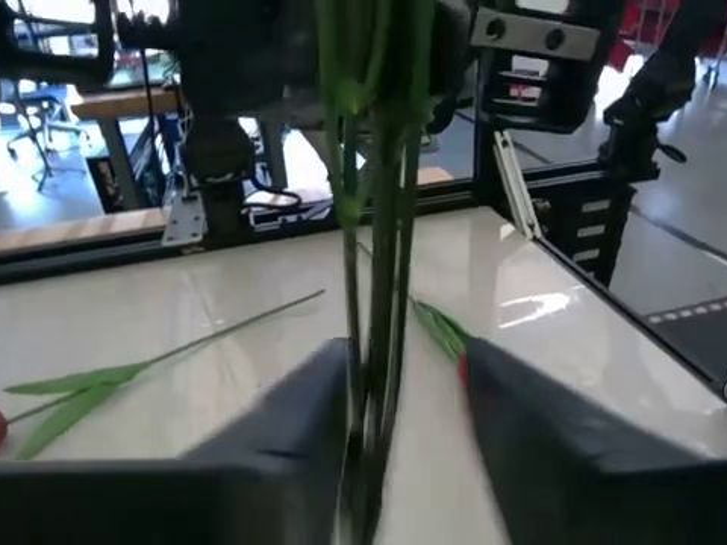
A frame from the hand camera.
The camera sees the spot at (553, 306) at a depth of 49.4 cm.
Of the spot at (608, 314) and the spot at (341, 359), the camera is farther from the spot at (608, 314).
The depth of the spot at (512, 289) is 52.3 cm.
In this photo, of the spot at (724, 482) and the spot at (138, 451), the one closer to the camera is the spot at (724, 482).
